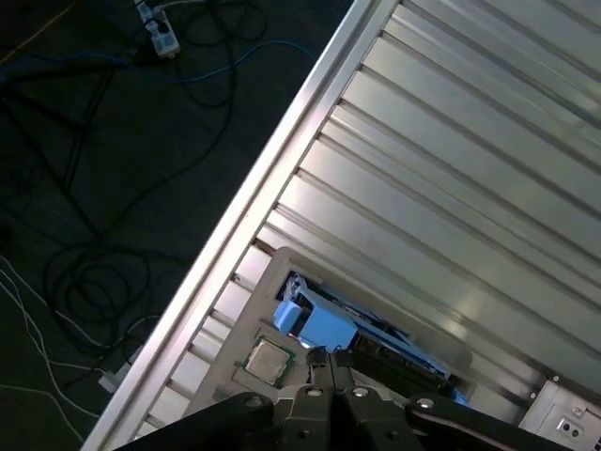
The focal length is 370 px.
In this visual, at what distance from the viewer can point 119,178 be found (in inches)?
43.56

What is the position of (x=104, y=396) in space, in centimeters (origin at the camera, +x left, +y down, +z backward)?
(59.2, 50.3, -111.4)

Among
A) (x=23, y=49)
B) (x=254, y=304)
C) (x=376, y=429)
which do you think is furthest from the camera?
(x=23, y=49)

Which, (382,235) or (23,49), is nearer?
(382,235)

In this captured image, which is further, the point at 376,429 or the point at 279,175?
the point at 279,175

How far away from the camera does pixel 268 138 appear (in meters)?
1.122

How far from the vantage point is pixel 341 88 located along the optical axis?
35.5 centimetres

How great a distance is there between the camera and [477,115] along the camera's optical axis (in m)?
0.358

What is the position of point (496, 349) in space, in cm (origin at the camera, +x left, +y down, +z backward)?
(-19.1, 11.6, -35.9)

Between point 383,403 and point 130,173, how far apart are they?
3.793 feet

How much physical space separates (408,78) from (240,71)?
2.892 ft

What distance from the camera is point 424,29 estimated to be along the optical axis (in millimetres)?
357

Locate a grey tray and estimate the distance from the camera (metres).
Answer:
(274, 268), 0.345 metres

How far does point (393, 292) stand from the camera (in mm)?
357

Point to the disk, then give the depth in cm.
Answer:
[319, 324], 19.9 cm

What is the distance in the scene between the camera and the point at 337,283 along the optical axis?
0.349 metres

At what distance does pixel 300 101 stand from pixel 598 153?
0.298 m

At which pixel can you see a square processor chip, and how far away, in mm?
[268, 359], 334 mm

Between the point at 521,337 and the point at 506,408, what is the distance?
70mm

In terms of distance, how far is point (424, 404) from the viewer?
0.351 feet
